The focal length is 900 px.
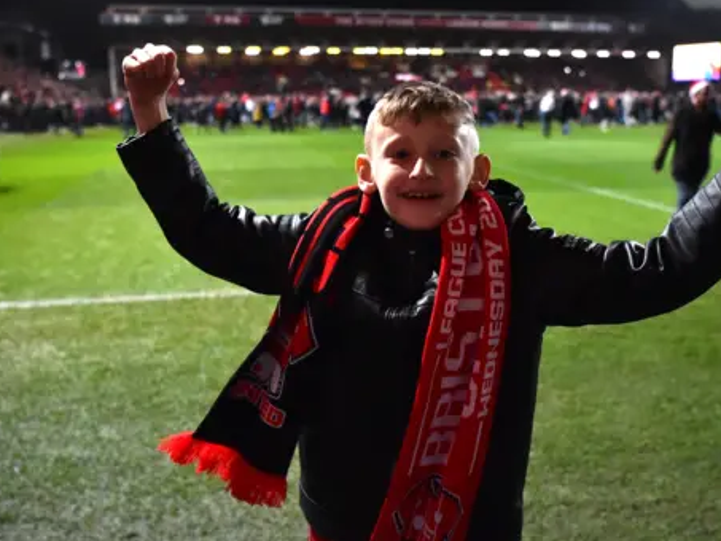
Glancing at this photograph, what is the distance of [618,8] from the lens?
66.2m

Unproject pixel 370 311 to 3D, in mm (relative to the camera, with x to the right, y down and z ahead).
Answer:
(22, 90, 1992)

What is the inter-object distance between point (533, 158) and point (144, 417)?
1892 centimetres

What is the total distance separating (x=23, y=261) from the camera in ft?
31.8

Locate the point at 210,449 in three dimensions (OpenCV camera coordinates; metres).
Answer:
(-0.35, 0.42, 2.12)

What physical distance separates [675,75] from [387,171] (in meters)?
63.3

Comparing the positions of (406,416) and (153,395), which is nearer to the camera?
(406,416)

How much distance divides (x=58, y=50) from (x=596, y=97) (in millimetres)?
39712

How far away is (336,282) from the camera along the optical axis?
1990 millimetres

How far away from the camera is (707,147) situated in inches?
393

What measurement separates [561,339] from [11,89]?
45735 mm

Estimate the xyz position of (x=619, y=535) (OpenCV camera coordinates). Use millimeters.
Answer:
(1066, 1088, 3668)

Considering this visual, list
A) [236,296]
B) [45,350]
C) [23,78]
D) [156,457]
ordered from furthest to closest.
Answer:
[23,78] > [236,296] > [45,350] > [156,457]

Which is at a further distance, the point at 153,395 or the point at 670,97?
the point at 670,97

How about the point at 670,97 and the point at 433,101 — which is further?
the point at 670,97

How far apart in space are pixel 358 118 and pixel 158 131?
41.2m

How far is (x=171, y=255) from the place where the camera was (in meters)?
9.87

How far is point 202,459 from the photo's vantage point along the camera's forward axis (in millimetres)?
2112

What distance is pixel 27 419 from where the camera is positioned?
16.7 ft

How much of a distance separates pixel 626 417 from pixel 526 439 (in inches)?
119

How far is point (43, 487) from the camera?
4211 millimetres

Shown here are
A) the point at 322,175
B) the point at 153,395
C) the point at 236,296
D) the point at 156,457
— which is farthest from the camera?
the point at 322,175

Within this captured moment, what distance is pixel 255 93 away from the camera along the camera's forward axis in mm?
65263
